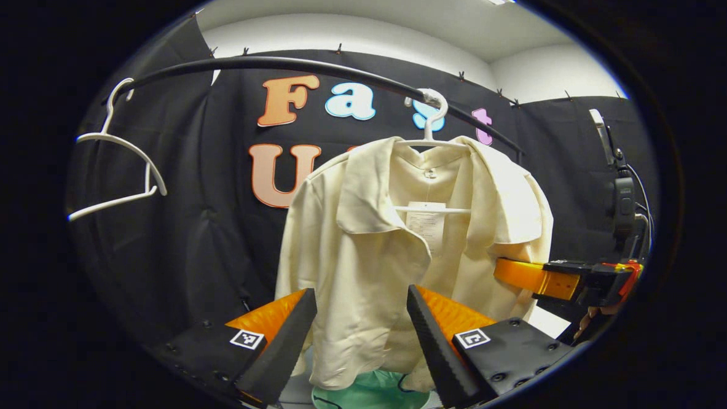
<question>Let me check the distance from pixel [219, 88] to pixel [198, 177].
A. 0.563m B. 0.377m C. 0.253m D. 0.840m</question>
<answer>A</answer>
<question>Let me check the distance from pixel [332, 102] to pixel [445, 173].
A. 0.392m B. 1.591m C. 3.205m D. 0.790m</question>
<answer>D</answer>
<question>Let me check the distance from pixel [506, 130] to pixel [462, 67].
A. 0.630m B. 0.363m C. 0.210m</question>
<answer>A</answer>
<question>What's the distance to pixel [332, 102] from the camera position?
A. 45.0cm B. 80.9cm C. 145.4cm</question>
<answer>B</answer>
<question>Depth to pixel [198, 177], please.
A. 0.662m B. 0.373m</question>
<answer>A</answer>
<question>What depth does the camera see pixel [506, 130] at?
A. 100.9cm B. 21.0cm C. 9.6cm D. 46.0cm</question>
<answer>A</answer>
